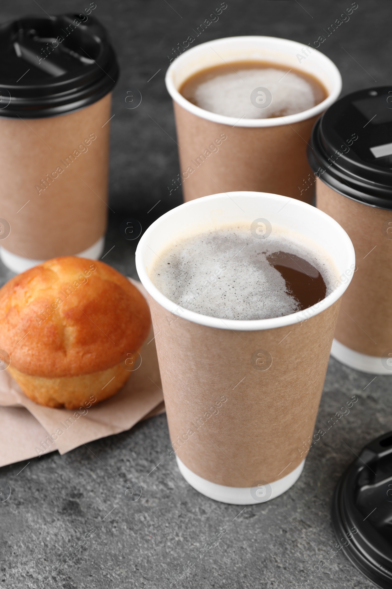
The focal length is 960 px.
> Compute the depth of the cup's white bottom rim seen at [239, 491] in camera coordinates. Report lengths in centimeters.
45.1 centimeters
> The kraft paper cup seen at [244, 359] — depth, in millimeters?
384 millimeters
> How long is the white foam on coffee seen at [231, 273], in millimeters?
81 millimeters
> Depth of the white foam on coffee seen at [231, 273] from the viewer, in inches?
16.5 inches
